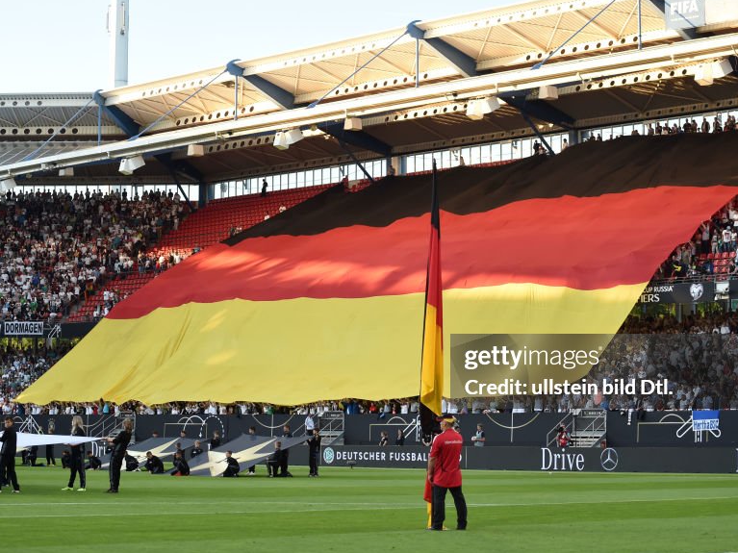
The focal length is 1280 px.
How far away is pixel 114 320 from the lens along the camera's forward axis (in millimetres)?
61452

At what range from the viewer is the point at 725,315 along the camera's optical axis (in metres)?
44.9

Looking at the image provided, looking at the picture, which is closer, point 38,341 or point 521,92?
point 521,92

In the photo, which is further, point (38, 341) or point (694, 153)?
point (38, 341)

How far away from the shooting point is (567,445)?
4108 cm

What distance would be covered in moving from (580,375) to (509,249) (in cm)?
876

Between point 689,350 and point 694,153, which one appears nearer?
point 689,350

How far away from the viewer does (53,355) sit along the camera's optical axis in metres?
66.1

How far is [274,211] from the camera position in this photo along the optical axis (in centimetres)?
6841

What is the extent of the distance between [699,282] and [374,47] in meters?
18.5

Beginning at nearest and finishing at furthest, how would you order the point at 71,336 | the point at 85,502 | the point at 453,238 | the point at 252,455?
the point at 85,502 < the point at 252,455 < the point at 453,238 < the point at 71,336

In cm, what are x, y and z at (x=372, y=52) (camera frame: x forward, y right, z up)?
(5574, 17, 980)

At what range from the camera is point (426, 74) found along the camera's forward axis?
57869 mm

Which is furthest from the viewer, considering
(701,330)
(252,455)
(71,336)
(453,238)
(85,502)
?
(71,336)

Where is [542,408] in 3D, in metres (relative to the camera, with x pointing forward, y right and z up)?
(44.60, 6.03, -4.59)

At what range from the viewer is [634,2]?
161 feet

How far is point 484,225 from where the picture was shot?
53758 millimetres

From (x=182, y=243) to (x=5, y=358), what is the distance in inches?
437

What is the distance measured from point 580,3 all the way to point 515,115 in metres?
10.9

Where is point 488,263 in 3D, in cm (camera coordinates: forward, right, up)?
(4981, 465, 49)

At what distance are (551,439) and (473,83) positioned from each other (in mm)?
16652

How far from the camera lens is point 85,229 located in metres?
71.4

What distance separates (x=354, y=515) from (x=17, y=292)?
49553 mm
